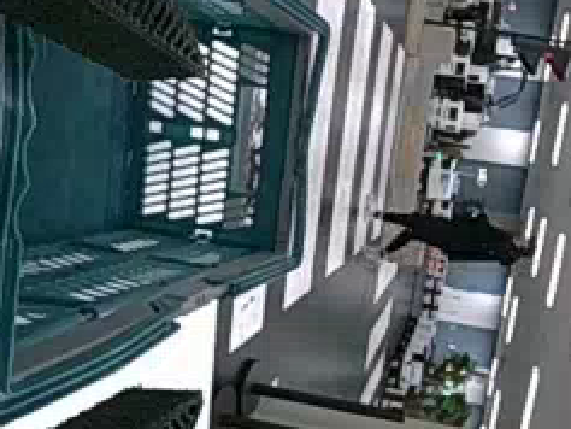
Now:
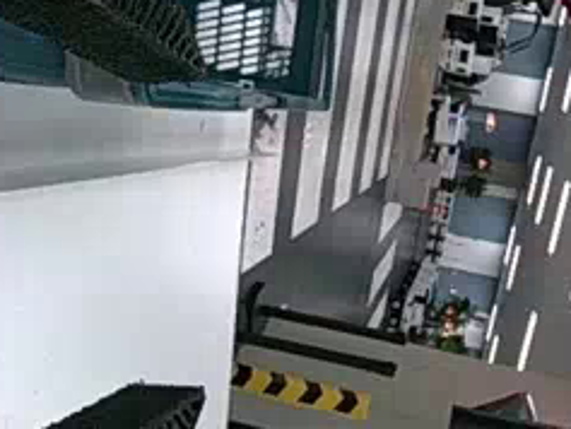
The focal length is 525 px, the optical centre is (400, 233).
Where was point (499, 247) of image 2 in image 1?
[497, 299]
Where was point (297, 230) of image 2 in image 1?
[289, 300]
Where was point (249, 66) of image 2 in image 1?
[206, 214]
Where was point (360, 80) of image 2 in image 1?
[350, 152]
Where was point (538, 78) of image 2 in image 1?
[527, 130]
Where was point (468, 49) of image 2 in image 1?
[457, 107]
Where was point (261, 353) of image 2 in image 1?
out of view
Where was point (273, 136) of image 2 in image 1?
hidden
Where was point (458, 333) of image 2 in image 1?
[459, 391]
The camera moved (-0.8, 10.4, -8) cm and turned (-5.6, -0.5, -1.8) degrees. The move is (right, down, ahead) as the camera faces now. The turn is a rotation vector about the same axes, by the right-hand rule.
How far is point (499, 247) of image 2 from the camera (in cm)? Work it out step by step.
In image 1: (497, 299)
Lens distortion: small
Corrected for the turn = (497, 299) rotated by (5.6, 0.5, 1.8) degrees = (500, 250)
Parallax in y = 250 − 247 = 3 px, too small to triangulate
Depth ≈ 1373.8 cm
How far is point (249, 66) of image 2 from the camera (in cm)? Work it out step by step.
In image 1: (206, 214)
Lens distortion: small
Corrected for the turn = (206, 214) rotated by (5.6, 0.5, 1.8) degrees = (211, 156)
Parallax in y = 156 − 66 = 90 px
Pixels from centre = 156 − 233 = -77 px
Depth = (focal length × move down − pixels from centre × move ahead) ÷ parallax = (525 × 10.4 − (-77) × (-8)) ÷ 90 = (5460 − 616) ÷ 90 = 4844 ÷ 90 = 53.8 cm
